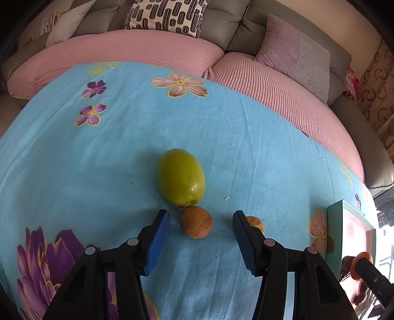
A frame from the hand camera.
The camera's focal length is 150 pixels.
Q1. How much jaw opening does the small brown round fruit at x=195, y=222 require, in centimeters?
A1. 2.5 cm

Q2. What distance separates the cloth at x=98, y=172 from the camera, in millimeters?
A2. 116 mm

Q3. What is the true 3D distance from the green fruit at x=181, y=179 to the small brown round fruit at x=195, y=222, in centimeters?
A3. 3.4 cm

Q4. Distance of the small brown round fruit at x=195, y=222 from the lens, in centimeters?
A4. 10.8 cm

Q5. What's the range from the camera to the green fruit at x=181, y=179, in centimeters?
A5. 11.0 cm

